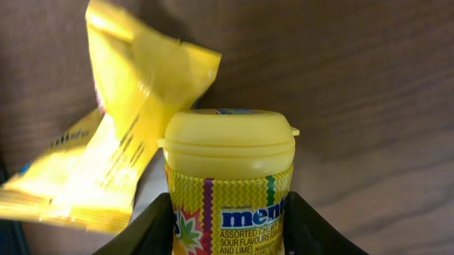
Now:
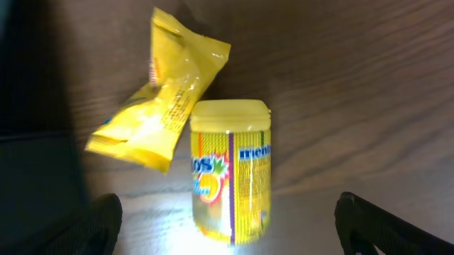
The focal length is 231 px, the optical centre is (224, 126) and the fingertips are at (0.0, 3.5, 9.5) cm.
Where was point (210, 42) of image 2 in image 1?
[185, 52]
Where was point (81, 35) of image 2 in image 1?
[6, 36]
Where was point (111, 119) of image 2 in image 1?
[28, 168]
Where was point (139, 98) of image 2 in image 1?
[78, 134]
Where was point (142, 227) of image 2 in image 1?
out of view
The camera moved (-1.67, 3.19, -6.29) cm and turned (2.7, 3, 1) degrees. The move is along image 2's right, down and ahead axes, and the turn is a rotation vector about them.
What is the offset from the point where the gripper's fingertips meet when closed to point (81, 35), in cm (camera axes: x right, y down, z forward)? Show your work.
Same point in image 1: (6, 36)
Lens distortion: small
With the camera's turn undone = (6, 36) rotated by (-2.7, -3, -1) degrees = (-15, 48)
Shift in x = -15 - 81 = -96 px
Pixels from centre = -15 - 224 = -239 px
Depth = (focal length * move right - pixels from centre * move ahead) / shift = (231 * (-1.67) - (-239) * (-6.29)) / (-96) = (-385.77 - 1503.31) / (-96) = -1889.08 / (-96) = 19.7 cm
Right of the camera ~ -12.4 cm
Down from the camera ~ -7.9 cm
Offset = (right, down, depth) - fingertips = (-12.4, -7.9, 19.7) - (0.0, 3.5, 9.5) = (-12.4, -11.4, 10.2) cm
If I closed now, would that point be between the fingertips? no
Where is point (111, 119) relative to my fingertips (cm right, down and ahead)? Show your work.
Same point in image 1: (28, 168)
Lens distortion: small
With the camera's turn undone = (28, 168) rotated by (-2.7, -3, -1) degrees = (5, 185)
Shift in x = 5 - 111 = -106 px
Pixels from centre = 5 - 224 = -219 px
Depth = (focal length * move right - pixels from centre * move ahead) / shift = (231 * (-1.67) - (-219) * (-6.29)) / (-106) = (-385.77 - 1377.51) / (-106) = -1763.28 / (-106) = 16.6 cm
Right of the camera = (x - centre x) * depth / focal length = (111 - 224) * 16.6 / 231 = -8.1 cm
Down from the camera = (y - centre y) * depth / focal length = (119 - 126) * 16.6 / 231 = -0.5 cm
Offset = (right, down, depth) - fingertips = (-8.1, -0.5, 16.6) - (0.0, 3.5, 9.5) = (-8.1, -4.0, 7.1) cm
If I closed now, would that point be between the fingertips? no
